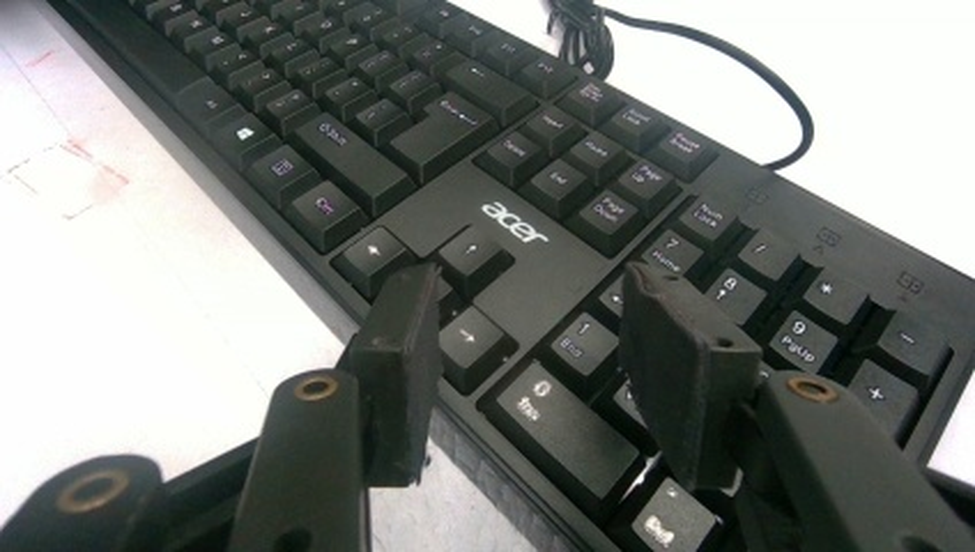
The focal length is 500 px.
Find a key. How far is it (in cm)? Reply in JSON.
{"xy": [573, 445], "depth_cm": 11.0}
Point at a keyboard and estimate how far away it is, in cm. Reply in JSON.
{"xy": [410, 143], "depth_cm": 16.4}
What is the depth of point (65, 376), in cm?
13.9
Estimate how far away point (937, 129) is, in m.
0.205
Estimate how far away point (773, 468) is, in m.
0.063
